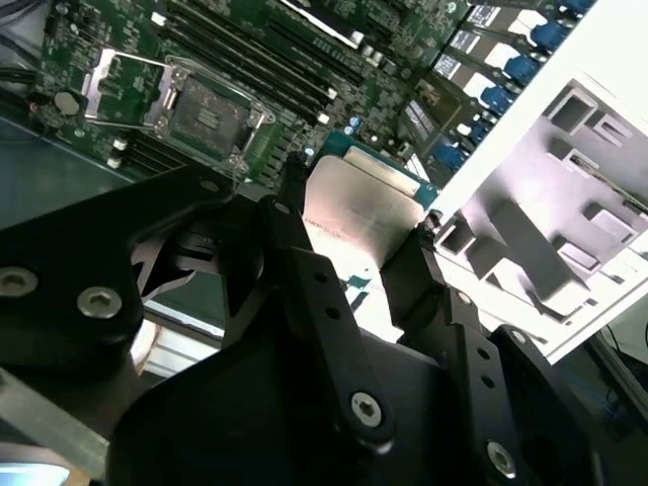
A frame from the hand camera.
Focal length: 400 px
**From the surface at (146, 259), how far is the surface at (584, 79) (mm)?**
409

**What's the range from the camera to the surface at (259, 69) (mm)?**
337

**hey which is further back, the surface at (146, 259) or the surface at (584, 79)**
surface at (584, 79)

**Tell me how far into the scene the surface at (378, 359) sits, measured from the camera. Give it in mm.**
82

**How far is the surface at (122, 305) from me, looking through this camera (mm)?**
65

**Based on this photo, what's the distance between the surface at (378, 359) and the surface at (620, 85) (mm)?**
410

